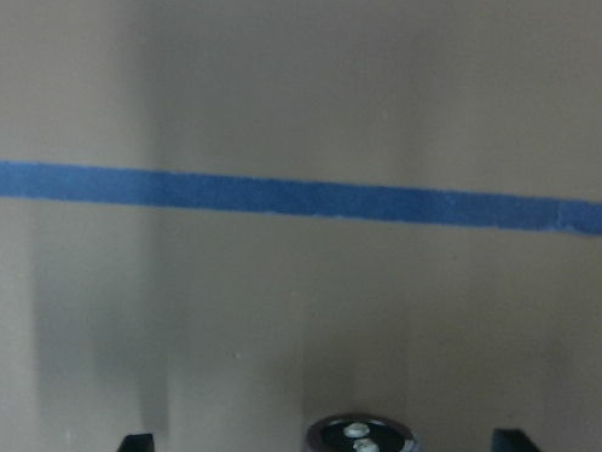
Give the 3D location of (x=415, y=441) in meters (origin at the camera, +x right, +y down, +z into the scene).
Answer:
(0.031, 0.059, 0.151)

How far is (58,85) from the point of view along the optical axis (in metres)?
0.152

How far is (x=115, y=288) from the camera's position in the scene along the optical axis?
0.159 m

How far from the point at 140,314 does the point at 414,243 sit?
82 millimetres

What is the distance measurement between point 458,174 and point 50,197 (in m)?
0.116

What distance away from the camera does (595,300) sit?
168 mm

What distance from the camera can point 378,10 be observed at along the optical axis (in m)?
0.156

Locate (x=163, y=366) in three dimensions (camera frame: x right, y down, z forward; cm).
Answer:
(-4.0, 4.1, 16.2)

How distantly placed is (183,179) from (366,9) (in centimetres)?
6.9

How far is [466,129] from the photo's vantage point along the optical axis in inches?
6.35

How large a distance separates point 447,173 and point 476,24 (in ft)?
0.136

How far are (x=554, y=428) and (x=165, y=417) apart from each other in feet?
0.387

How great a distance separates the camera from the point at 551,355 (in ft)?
0.556

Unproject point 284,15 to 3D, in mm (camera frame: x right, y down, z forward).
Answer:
(-5, -58, 154)

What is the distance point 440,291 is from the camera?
0.166 metres

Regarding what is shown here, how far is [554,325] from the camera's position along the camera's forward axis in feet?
0.552

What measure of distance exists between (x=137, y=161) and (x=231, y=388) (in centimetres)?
7.2

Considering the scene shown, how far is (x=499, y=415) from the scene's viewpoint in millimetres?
171
